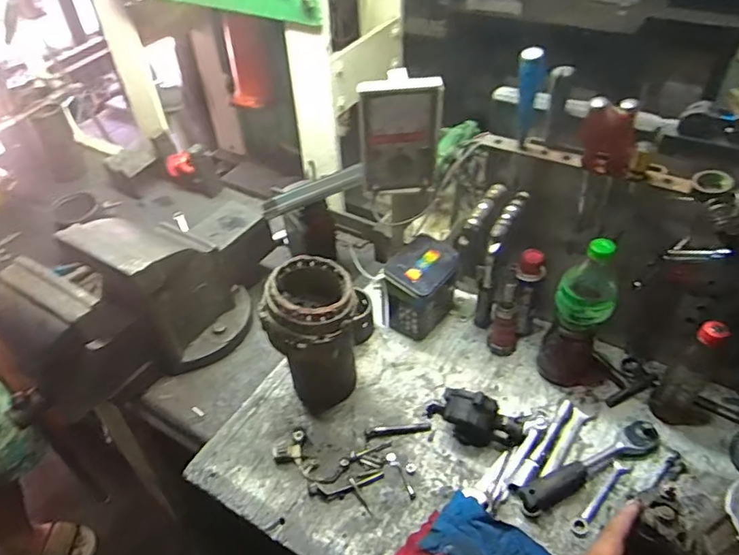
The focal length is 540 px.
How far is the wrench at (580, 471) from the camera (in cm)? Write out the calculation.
Edge pixels: (522, 503), (656, 429)
Physical span across the line of sight: about 22.2 cm
Span in the image = sqrt((656 - 522)^2 + (503 - 429)^2) = 153 px
Depth = focal length * physical span / span in the image = 540 * 22.2 / 153 = 78.4 cm
